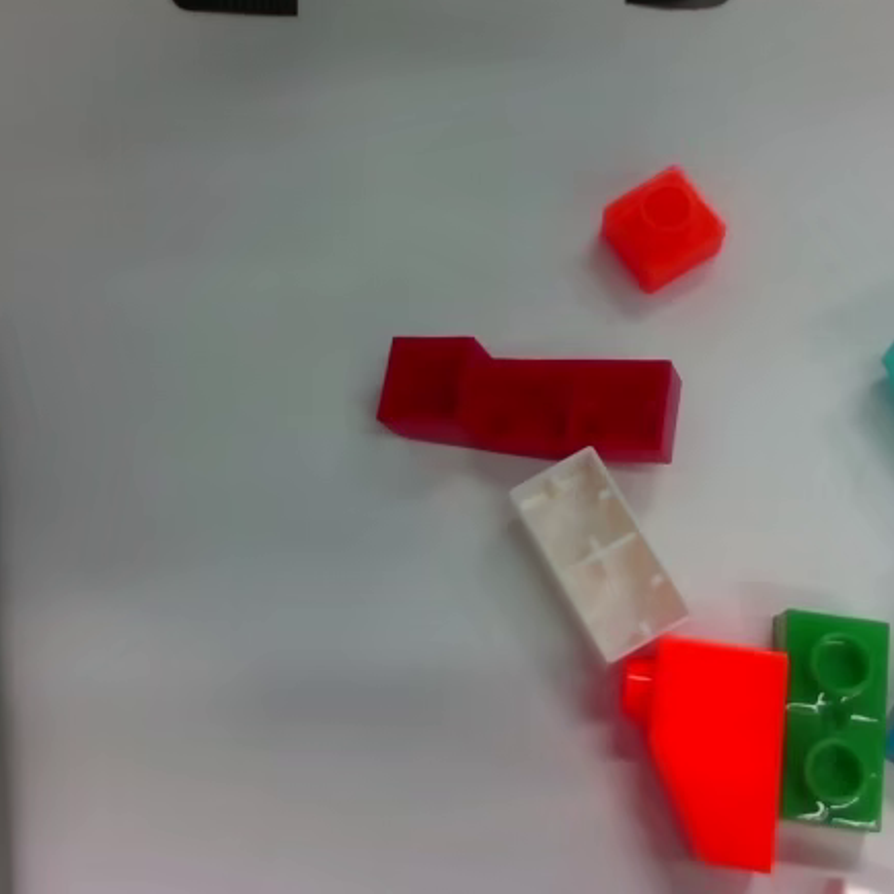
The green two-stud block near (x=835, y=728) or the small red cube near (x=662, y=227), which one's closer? the green two-stud block
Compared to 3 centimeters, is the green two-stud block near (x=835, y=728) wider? no
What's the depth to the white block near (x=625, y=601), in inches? 8 inches
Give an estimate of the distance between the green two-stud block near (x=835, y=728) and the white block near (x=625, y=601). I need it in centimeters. 4 centimeters
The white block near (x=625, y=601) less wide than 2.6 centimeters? yes
